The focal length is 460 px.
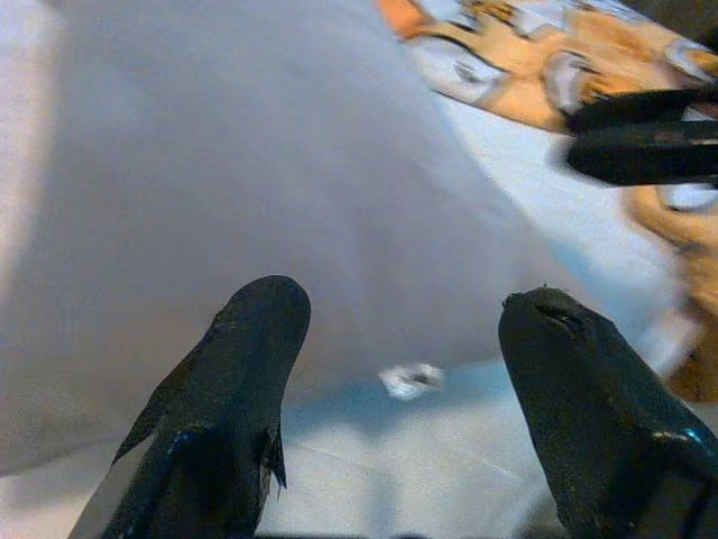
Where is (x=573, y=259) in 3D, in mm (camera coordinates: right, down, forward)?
(176, -10, 378)

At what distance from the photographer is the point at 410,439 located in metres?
0.266

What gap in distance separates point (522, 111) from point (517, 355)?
1.553 ft

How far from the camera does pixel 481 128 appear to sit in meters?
0.467

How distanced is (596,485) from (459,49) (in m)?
0.537

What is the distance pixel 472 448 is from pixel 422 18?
1.498 feet

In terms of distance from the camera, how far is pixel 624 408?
64 millimetres

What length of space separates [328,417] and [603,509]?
20.6cm

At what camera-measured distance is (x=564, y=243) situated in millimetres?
385

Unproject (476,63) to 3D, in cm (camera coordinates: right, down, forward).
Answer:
(13.0, -23.9, 52.0)

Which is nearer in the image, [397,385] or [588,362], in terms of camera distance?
[588,362]

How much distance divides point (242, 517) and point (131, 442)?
2.1 cm

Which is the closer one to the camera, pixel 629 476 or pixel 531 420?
pixel 629 476

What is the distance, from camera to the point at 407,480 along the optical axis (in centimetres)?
25.5

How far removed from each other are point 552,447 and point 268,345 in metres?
0.053

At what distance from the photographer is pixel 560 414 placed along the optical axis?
0.079 metres

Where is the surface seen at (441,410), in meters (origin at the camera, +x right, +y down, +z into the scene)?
(0.048, 0.085, 0.280)

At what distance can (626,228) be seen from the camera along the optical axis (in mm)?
422

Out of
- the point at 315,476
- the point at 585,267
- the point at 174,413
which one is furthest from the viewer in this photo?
the point at 585,267

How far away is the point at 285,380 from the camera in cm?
9.2

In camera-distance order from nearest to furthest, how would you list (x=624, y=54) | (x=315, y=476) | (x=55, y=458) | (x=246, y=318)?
(x=246, y=318), (x=55, y=458), (x=315, y=476), (x=624, y=54)

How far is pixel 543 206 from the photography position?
402 mm

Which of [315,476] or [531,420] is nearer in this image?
[531,420]
